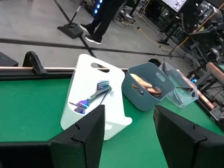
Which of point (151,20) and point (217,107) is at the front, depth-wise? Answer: Point (217,107).
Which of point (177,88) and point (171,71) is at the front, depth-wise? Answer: Point (177,88).
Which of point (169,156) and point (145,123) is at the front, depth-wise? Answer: Point (169,156).
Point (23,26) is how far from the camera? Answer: About 191.9 cm.
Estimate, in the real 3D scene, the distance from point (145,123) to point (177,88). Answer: About 32.8 cm.
